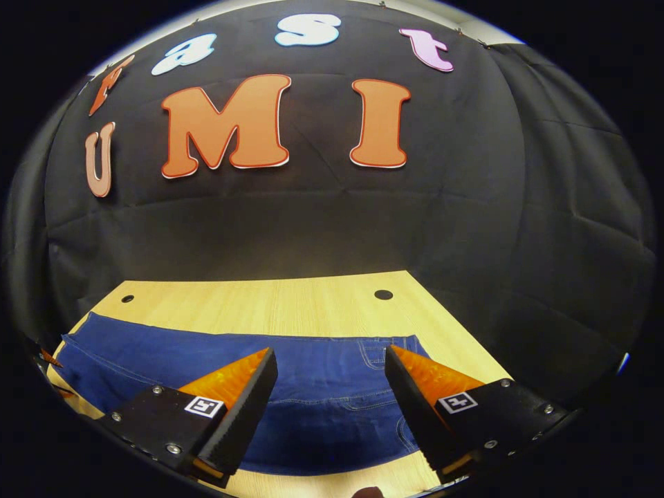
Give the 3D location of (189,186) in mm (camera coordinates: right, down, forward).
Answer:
(-344, -176, 439)

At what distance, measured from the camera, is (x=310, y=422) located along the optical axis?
0.207 metres

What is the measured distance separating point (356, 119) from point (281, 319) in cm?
54.5

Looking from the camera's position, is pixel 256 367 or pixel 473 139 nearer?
pixel 256 367

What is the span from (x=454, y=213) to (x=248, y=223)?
55.1 cm

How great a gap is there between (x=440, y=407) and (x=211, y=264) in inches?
23.86

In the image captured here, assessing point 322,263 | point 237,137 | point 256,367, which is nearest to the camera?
point 256,367

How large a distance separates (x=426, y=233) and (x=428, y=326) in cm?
30.1

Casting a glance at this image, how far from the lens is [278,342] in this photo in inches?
14.69

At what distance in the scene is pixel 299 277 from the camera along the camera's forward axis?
1.949 feet

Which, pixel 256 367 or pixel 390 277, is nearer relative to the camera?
pixel 256 367

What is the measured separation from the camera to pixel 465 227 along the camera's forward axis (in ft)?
1.843

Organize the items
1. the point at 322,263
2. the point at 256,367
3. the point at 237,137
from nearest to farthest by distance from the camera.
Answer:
the point at 256,367
the point at 237,137
the point at 322,263

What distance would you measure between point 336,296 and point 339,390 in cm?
27.4

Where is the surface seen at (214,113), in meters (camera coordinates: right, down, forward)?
(-0.271, -0.367, 0.371)

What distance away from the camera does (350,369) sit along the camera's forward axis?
31.4 cm

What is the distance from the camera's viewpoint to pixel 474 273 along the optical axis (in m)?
0.600

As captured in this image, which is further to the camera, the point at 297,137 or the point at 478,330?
the point at 478,330

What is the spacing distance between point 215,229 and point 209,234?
23mm

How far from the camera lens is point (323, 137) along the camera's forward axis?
17.64 inches

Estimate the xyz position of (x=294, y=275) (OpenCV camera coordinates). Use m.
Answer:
(-0.101, 0.081, 0.588)

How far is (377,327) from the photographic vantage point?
41.5cm

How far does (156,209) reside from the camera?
0.442 meters
